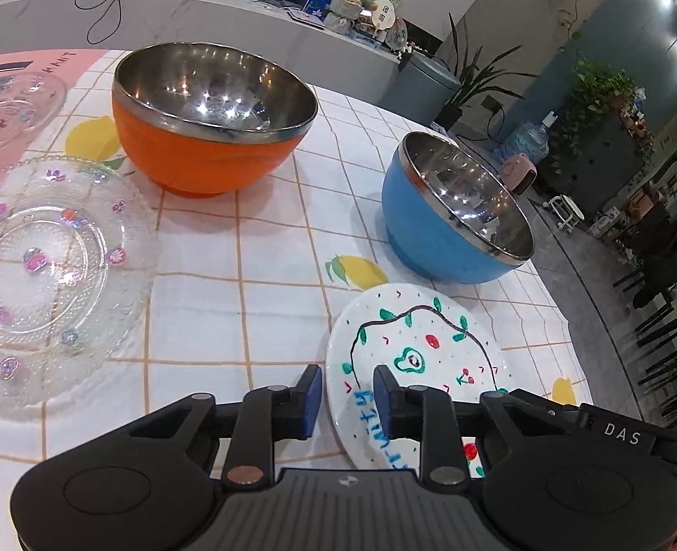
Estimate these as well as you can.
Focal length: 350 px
> How far is pixel column 341, row 6 from me, looking through this camera? Give it in m.
The distance from the camera to pixel column 341, row 6 comes out to 1.11 metres.
> How far is pixel column 493, row 430 from me, looking through this camera? Give it in m.
The depth of pixel column 493, row 430 is 0.08 metres.
> closer to camera: pixel column 563, row 187 or pixel column 604, row 356?
Checking pixel column 563, row 187 against pixel column 604, row 356, the one with less depth is pixel column 604, row 356.
> Is pixel column 221, row 140 in front of pixel column 547, row 49, as seen from the camera? Yes or no?
yes
> If I drew a straight line from pixel column 604, row 356 to pixel column 493, row 430, how long would it be? Give it in m.
Pixel column 604, row 356 and pixel column 493, row 430 are 1.82 metres apart.
> If I drew a straight line from pixel column 341, row 6 to pixel column 547, row 49, how long would it be? Give it in m.
Straight-line distance, pixel column 341, row 6 to pixel column 547, row 49: 1.34 metres.
> Quick one: depth of pixel column 475, row 33? Give it in m.
From where the picture was taken, pixel column 475, row 33 is about 1.39 metres away.
> Q: distance between pixel column 221, row 140 and pixel column 563, row 187? Give it in m.
Straight-line distance, pixel column 221, row 140 to pixel column 563, row 187: 2.71 metres.
